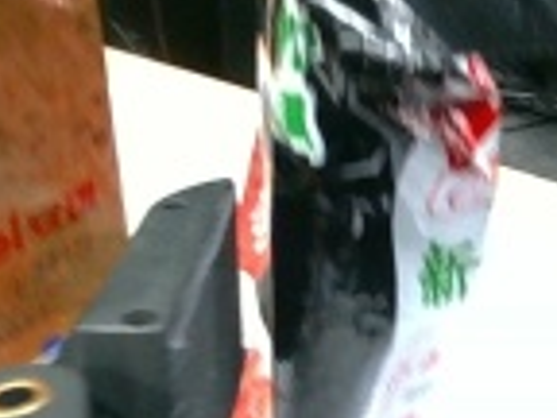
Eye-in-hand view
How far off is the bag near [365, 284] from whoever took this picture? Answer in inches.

3.5 in.

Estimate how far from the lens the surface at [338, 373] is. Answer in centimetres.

10.0 cm.

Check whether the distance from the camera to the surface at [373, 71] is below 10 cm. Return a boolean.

True

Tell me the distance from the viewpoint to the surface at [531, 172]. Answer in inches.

64.7 in.

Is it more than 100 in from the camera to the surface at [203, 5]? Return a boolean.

False

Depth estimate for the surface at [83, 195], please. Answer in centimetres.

22.0 cm.

